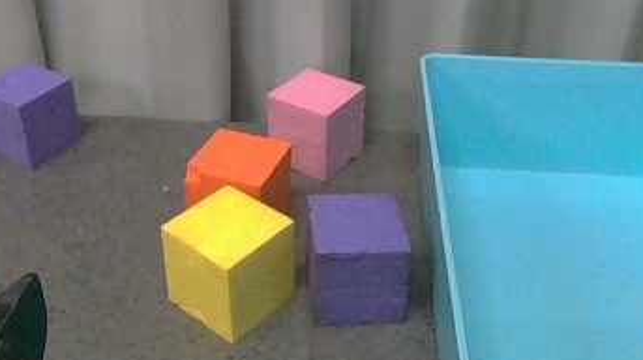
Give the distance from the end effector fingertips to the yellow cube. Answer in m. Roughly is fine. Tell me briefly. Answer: roughly 0.35 m
